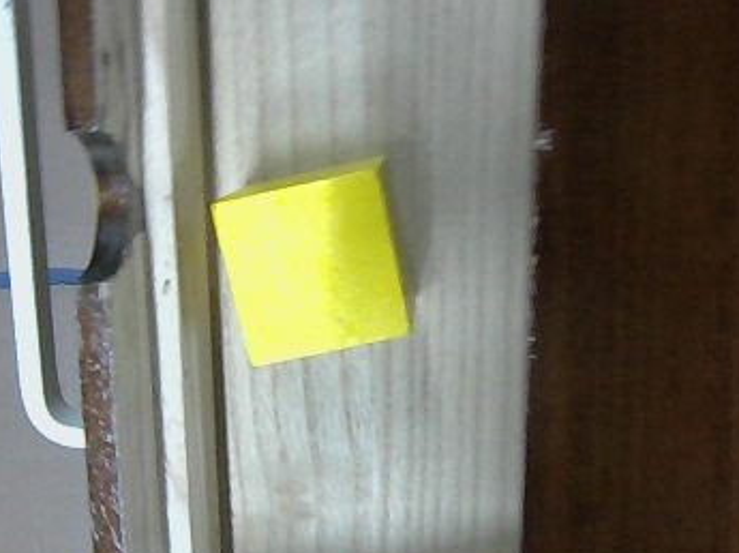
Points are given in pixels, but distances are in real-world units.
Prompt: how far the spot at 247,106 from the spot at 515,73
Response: It's about 0.089 m.

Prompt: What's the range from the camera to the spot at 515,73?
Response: The camera is 0.325 m from the spot at 515,73.

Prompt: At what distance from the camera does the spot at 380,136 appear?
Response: I'd say 0.332 m.

